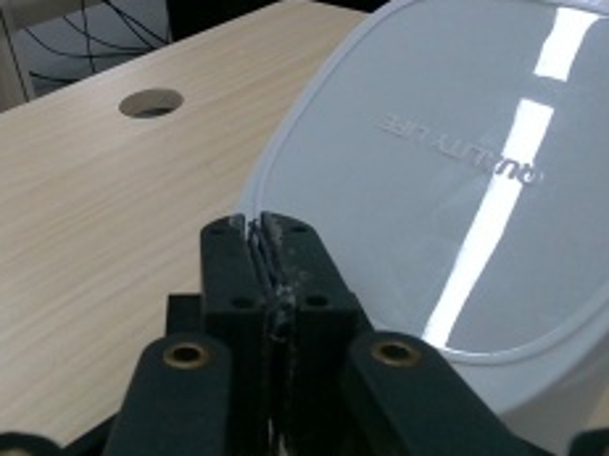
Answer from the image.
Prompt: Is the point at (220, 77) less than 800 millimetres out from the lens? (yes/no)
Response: yes

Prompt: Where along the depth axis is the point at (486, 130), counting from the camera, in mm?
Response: 122 millimetres

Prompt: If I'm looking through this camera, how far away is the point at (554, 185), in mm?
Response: 108 millimetres

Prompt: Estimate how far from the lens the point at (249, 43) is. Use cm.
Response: 52.5 centimetres

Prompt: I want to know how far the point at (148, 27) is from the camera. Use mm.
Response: 1777 millimetres

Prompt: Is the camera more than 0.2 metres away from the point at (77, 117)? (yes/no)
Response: yes

